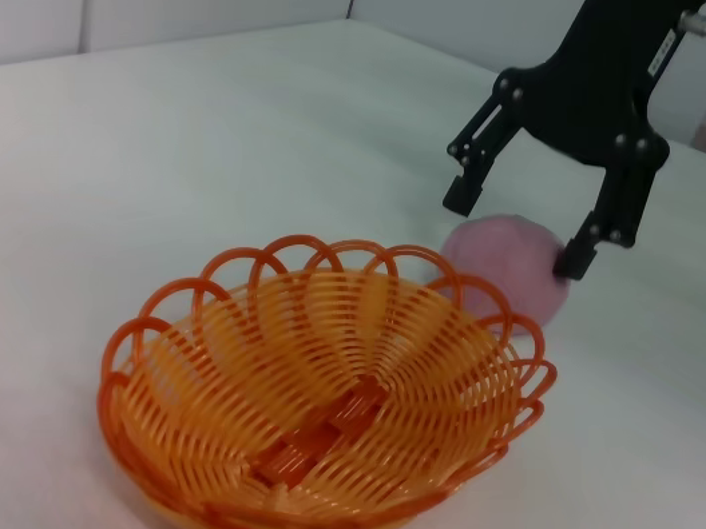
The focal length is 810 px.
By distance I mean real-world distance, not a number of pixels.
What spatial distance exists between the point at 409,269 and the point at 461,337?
0.09 m

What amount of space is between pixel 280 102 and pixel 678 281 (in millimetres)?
281

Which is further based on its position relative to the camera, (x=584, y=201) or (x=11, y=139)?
(x=584, y=201)

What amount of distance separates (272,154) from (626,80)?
0.715 feet

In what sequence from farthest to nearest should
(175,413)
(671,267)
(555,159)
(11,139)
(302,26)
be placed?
(302,26), (555,159), (671,267), (11,139), (175,413)

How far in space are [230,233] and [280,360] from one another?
110 millimetres

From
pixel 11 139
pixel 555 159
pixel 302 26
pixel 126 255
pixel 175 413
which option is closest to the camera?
pixel 175 413

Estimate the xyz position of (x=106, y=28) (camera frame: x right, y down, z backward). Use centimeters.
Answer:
(-16.2, -15.5, -54.1)

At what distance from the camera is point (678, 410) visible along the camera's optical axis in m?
0.35

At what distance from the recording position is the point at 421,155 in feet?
1.78

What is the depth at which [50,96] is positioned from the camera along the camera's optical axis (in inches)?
18.33

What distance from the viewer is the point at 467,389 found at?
0.985ft

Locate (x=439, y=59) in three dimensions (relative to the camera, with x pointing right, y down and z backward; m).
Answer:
(0.082, -0.195, -0.772)

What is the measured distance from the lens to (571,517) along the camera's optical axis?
0.28m

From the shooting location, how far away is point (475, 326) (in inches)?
12.43

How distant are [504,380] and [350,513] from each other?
0.08m

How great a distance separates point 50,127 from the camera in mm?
432

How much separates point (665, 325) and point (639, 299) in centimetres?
2.2

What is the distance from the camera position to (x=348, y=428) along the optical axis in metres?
0.28

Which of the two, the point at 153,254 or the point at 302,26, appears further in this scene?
the point at 302,26

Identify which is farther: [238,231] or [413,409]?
[238,231]

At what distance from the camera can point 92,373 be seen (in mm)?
281

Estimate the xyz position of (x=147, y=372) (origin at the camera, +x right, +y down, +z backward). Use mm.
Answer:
(-62, 33, -250)
